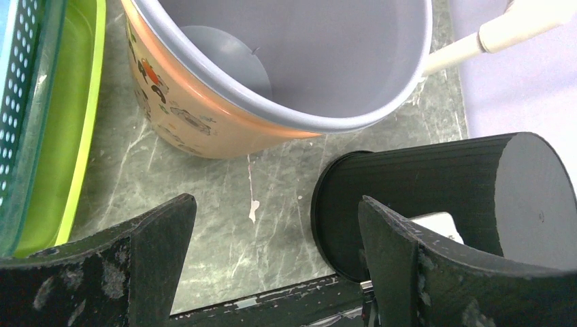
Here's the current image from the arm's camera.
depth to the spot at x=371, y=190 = 39.3 centimetres
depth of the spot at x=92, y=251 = 7.6 centimetres
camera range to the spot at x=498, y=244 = 26.3 centimetres
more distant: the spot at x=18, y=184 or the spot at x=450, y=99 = The spot at x=450, y=99
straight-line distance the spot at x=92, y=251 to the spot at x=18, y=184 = 24.7 centimetres
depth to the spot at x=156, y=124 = 32.6 centimetres
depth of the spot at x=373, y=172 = 40.8 centimetres
